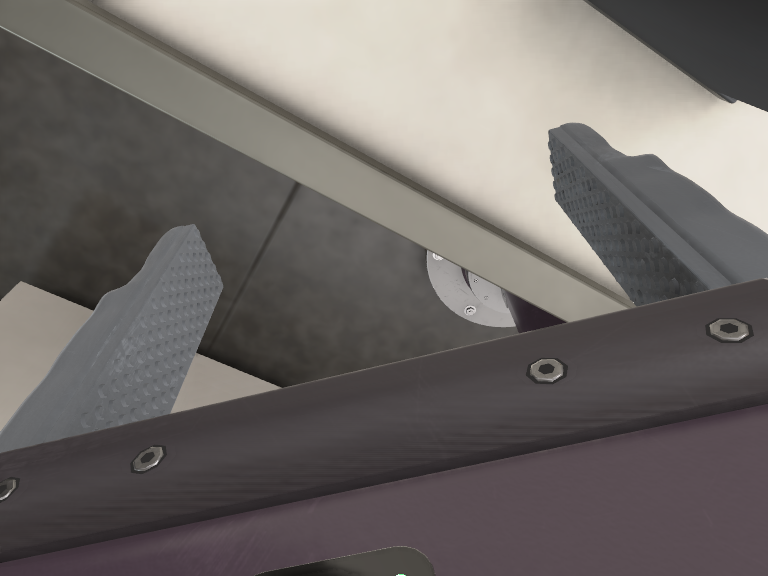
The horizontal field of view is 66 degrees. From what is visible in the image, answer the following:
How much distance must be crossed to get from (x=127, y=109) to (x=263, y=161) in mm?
894

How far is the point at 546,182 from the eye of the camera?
35.0cm

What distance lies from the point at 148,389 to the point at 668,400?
0.11 meters

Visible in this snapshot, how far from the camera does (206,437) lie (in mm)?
74

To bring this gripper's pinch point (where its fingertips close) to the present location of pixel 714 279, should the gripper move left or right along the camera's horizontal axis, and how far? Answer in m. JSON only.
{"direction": "right", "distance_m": 0.055}

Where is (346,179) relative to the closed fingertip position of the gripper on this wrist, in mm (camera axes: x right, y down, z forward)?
(-18, -37, 145)

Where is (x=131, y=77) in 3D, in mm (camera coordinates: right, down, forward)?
(-129, -107, 298)

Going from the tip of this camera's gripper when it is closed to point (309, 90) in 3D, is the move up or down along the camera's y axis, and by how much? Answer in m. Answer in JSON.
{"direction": "up", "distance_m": 0.084}

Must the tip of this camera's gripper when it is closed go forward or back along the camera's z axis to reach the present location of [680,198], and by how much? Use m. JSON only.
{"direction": "back", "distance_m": 0.069}

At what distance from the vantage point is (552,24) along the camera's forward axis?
0.31 meters

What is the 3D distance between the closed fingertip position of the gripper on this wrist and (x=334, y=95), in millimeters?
161

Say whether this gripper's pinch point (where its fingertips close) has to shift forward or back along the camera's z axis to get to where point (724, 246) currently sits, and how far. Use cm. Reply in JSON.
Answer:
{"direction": "back", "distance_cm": 8.6}

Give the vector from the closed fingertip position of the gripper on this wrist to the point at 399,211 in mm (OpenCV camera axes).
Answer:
(12, -21, 156)

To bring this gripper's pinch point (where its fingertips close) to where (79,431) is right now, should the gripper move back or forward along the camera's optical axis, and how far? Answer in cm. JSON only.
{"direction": "back", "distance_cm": 7.6}

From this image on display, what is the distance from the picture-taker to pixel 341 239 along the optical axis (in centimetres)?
122.3

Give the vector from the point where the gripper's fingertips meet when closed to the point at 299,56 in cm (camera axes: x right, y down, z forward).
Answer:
(-4.2, -9.9, 12.6)

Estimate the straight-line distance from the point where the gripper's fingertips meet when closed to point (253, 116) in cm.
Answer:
15.7

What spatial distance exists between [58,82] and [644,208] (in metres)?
1.18

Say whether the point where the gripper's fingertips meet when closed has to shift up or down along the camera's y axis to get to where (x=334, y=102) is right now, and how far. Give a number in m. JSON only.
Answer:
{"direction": "up", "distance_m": 0.078}

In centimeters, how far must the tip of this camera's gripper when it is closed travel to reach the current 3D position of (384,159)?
16.3
